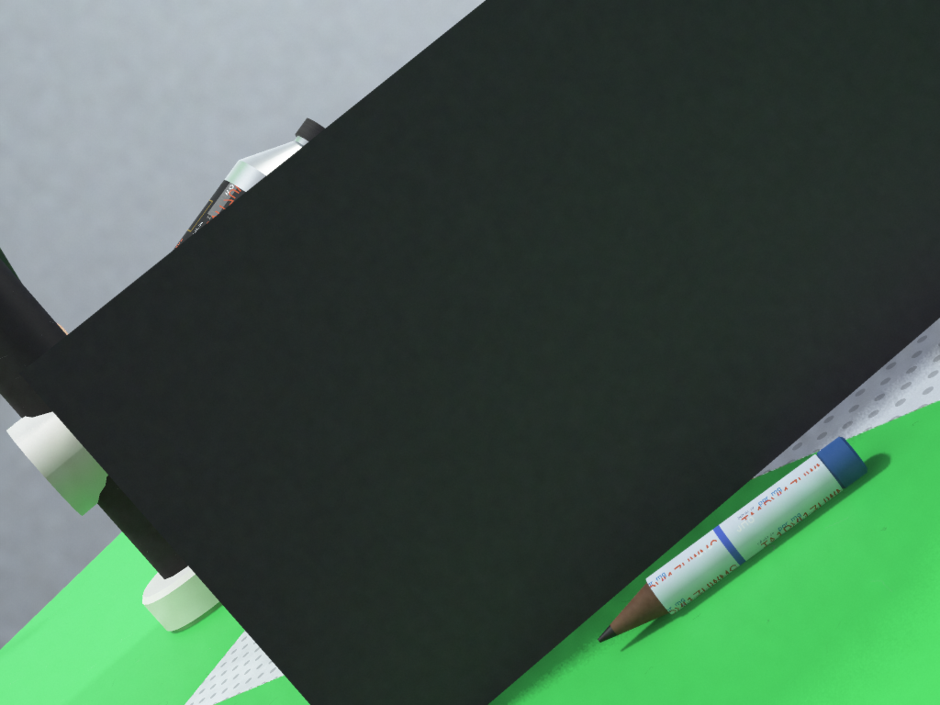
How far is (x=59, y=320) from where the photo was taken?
3976 mm

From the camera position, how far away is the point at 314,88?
3.426 m

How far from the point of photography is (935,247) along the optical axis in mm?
597

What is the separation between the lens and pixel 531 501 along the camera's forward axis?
575 mm

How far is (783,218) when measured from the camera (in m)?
0.584

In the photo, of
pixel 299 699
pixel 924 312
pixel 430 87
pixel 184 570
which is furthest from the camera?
pixel 184 570

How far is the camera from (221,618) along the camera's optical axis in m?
1.010

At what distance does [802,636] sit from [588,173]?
8.05 inches

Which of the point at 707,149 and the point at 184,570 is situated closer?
the point at 707,149

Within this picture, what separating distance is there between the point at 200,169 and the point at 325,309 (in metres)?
3.164

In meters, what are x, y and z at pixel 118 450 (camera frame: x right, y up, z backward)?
(-0.134, -0.037, -0.543)

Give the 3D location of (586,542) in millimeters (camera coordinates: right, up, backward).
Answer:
(47, -78, -580)

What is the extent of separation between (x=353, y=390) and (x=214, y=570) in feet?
0.290

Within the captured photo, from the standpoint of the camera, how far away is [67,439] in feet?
3.355

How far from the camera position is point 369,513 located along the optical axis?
56.3cm

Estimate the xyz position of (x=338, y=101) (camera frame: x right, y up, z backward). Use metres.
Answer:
(-0.316, 0.602, -3.422)

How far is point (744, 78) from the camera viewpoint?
57.6 centimetres

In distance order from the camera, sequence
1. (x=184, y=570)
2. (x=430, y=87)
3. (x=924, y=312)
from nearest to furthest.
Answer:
1. (x=430, y=87)
2. (x=924, y=312)
3. (x=184, y=570)

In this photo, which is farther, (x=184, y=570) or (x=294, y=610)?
(x=184, y=570)

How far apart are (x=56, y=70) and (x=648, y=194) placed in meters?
3.311

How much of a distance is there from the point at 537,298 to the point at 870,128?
156 mm

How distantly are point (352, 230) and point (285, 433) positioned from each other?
0.272ft
